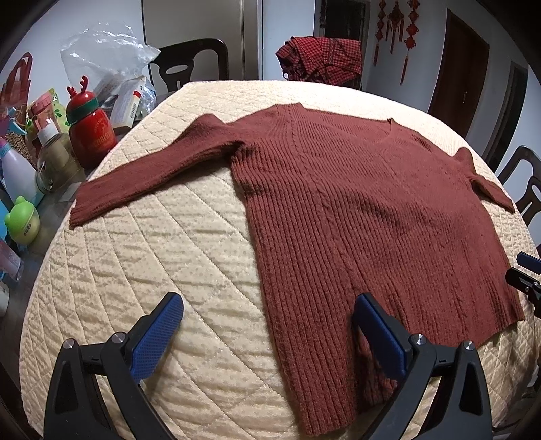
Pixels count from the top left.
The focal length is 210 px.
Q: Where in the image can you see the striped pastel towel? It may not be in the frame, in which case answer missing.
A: missing
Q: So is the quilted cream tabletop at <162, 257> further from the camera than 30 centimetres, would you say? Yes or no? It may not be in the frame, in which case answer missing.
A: no
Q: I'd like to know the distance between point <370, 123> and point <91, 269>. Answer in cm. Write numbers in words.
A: forty-five centimetres
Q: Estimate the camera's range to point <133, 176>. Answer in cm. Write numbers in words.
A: twenty centimetres
